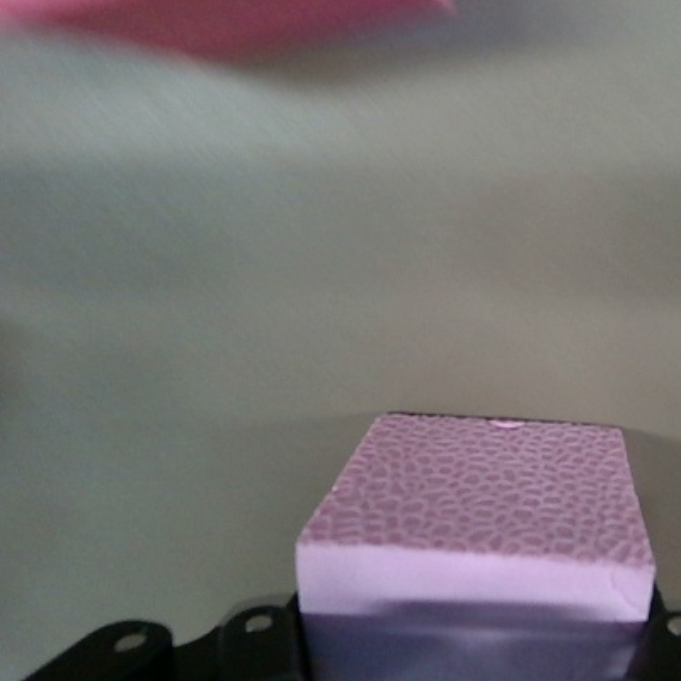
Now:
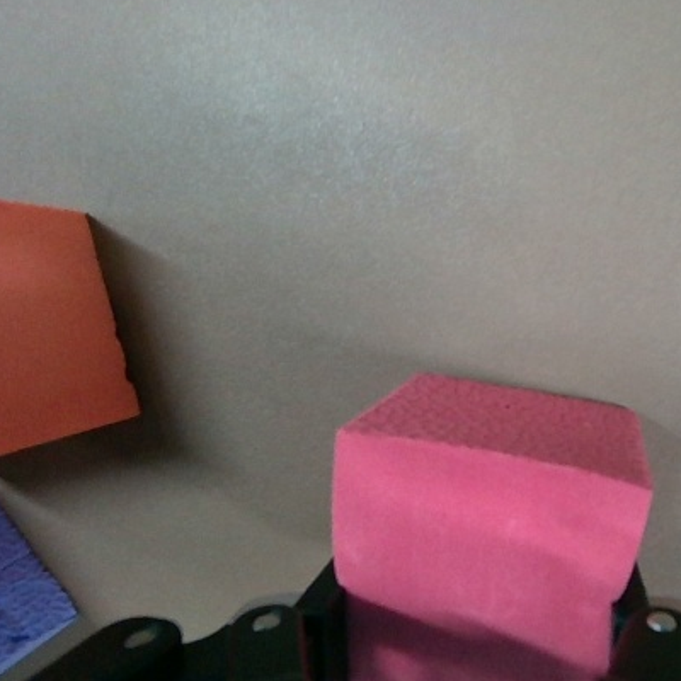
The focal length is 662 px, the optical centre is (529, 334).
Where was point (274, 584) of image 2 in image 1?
[54, 134]
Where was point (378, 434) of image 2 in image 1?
moved
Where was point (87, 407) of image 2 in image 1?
out of view
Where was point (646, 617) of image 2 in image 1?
on the gripper
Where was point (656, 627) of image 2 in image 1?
on the gripper
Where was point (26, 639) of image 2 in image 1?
out of view
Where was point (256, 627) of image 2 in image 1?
on the gripper
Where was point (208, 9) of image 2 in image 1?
out of view
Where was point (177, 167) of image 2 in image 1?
out of view
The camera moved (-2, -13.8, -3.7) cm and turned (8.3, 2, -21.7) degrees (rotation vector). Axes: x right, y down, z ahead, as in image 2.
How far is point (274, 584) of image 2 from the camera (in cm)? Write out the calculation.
In image 1: (54, 134)
Lens distortion: too large to triangulate
Estimated depth ≈ 19.4 cm
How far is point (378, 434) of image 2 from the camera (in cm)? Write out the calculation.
In image 1: it moved, so can't triangulate
Estimated depth ≈ 12.2 cm
